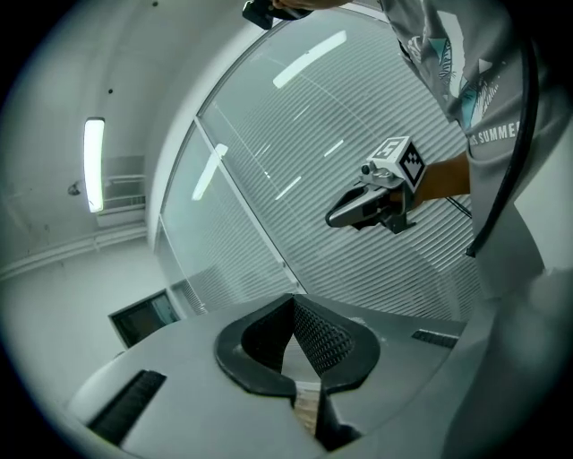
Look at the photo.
Question: Camera distance of the blinds located at (295, 170), in inches?
Answer: 21.3

Question: Camera distance of pixel (318, 276), in inches?
Answer: 23.2

Question: Camera distance of pixel (178, 284), in inches?
Answer: 57.5

Question: Camera distance of pixel (188, 250), in inches?
Answer: 42.1

